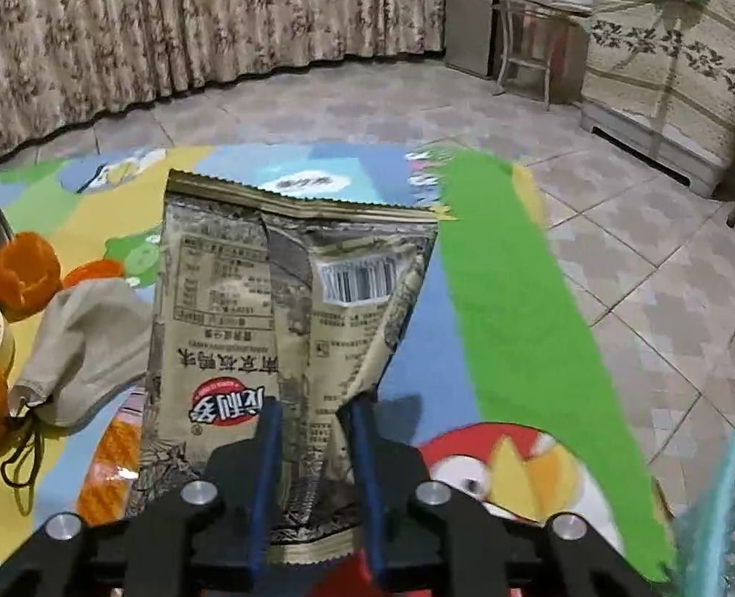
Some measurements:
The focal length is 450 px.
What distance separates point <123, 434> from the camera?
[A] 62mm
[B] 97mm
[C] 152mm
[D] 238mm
C
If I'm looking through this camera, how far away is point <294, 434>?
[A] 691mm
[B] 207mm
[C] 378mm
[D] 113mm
D
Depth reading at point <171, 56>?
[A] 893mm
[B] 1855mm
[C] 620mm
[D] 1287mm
B
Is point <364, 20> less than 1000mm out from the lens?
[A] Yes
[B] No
B
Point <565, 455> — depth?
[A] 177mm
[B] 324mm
A
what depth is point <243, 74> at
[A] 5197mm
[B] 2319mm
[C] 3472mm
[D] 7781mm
B
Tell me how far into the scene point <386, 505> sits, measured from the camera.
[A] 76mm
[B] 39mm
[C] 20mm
A
